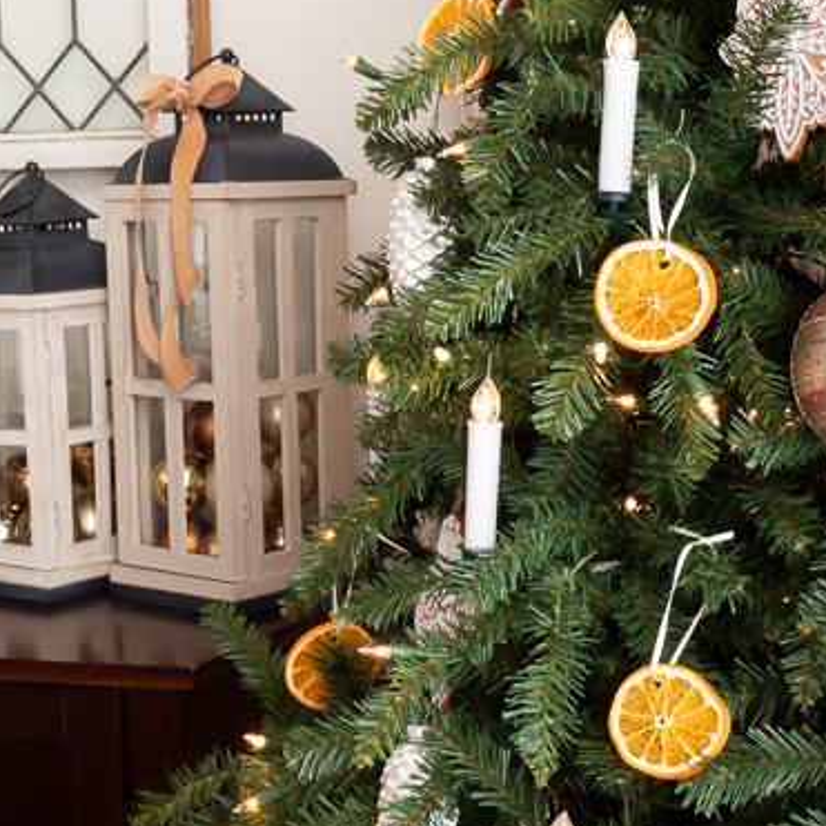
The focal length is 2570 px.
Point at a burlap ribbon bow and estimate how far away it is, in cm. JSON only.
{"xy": [181, 194], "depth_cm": 185.5}
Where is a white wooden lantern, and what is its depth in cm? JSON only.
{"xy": [243, 357], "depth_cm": 188.0}
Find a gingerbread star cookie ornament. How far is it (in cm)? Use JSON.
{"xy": [809, 41], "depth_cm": 126.4}
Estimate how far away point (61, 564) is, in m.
1.97
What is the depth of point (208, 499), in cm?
192.3
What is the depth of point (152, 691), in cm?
175.9
